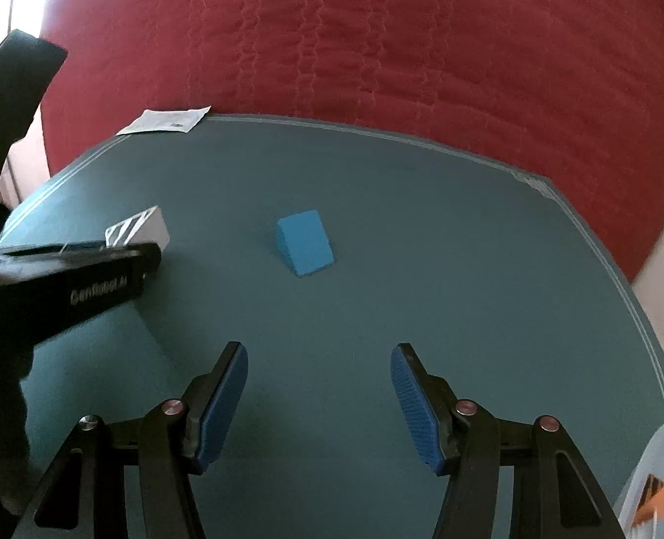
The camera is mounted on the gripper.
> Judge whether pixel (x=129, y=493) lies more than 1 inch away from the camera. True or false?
True.
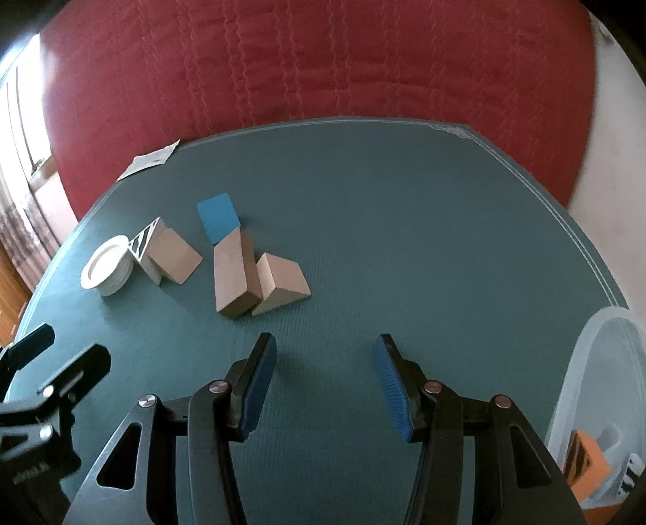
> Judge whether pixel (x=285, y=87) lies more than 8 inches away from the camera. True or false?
True.
